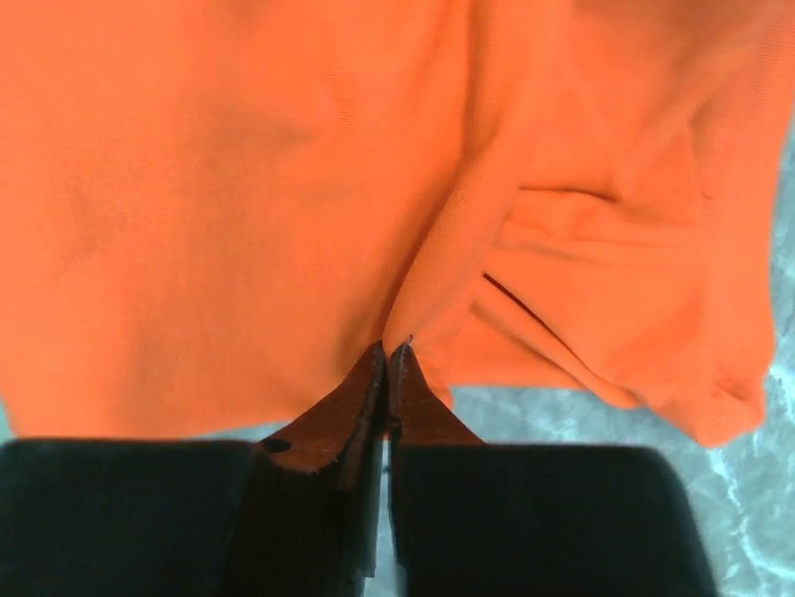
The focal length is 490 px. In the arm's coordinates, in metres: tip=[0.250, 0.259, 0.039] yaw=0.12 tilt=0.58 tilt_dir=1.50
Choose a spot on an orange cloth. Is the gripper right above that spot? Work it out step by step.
Orange cloth: pixel (252, 189)
Where the gripper would land: (387, 343)
Error right in the image ~ -0.037 m
Error up in the image ~ 0.049 m
Image right, in the arm's axes = (cos(yaw), sin(yaw)) = (cos(0.12), sin(0.12)) = (0.993, 0.120)
Image up, in the arm's axes = (-sin(yaw), cos(yaw)) = (-0.120, 0.993)
Move = error right * image right + error up * image up = -0.037 * (0.993, 0.120) + 0.049 * (-0.120, 0.993) = (-0.043, 0.044) m
Goal = tip + move = (0.250, 0.259) + (-0.043, 0.044) = (0.207, 0.303) m
Distance to move = sqrt((-0.043)**2 + 0.044**2) = 0.062 m
Lined up (within 0.02 m)? 0.062 >= 0.02, so no
